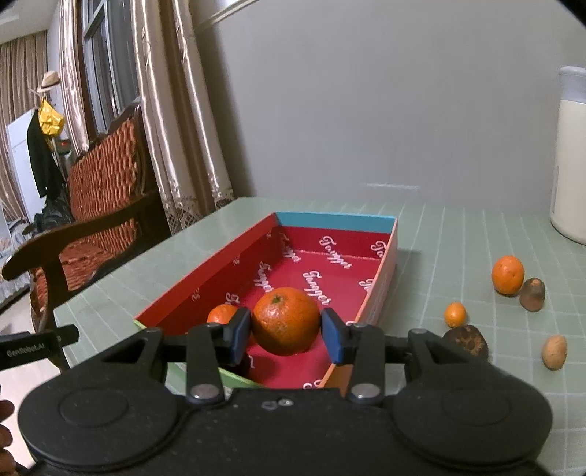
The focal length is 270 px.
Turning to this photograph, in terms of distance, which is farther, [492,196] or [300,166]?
[300,166]

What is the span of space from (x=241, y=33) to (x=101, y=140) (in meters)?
0.976

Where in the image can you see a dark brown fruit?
(532, 294)

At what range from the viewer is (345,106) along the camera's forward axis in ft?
1.661

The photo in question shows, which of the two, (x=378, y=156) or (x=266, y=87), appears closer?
(x=378, y=156)

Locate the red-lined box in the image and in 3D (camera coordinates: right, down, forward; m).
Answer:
(253, 243), at (-0.042, -0.007, 0.339)

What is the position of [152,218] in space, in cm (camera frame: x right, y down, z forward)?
(-43.1, -9.8, 80.1)

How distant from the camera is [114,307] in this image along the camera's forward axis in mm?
331

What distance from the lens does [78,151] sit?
152.4 centimetres

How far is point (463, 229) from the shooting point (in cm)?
35.3

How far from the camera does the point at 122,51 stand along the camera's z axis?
1.054 m

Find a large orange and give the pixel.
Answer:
[286, 320]

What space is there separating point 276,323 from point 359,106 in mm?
514

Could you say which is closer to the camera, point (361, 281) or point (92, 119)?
point (361, 281)

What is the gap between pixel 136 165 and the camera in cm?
77.7

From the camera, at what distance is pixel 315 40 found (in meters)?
0.461

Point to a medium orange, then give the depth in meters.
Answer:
[507,274], 0.203 meters

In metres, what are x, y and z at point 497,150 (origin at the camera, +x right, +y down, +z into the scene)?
(0.383, -0.180, 0.363)

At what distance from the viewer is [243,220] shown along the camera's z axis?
54.9 cm

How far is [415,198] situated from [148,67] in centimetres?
75.2

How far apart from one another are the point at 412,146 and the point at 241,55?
48.8 centimetres
